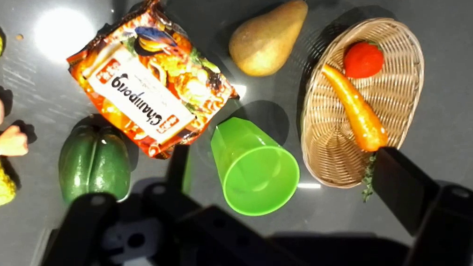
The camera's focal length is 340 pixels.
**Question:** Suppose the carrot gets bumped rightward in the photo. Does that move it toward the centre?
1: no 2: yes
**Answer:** 1

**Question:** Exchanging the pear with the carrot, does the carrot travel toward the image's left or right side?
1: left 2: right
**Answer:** 1

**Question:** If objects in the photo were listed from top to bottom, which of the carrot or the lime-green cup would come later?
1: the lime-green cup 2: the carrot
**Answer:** 1

